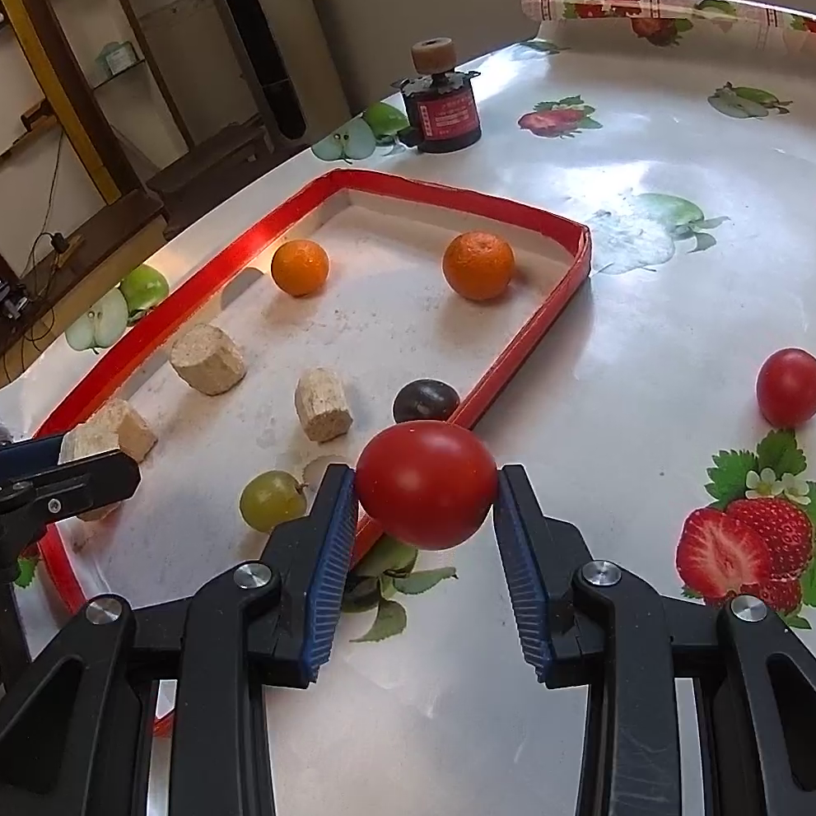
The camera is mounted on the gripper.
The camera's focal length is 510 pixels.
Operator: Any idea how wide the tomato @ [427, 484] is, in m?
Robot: 0.032 m
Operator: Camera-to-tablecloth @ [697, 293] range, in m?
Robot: 0.234 m
